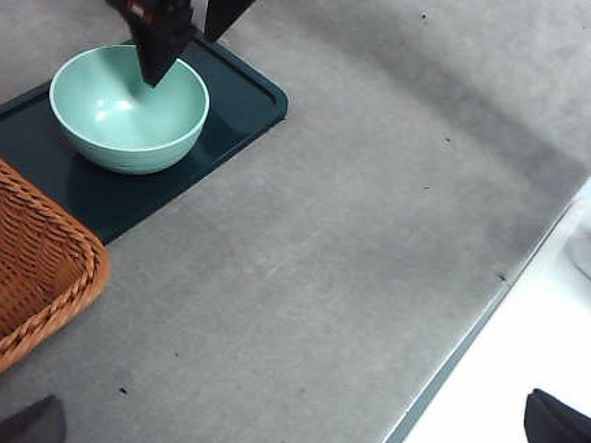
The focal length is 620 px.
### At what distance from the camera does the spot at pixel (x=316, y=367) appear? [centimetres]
44.4 cm

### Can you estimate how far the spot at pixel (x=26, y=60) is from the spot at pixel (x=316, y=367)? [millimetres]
391 mm

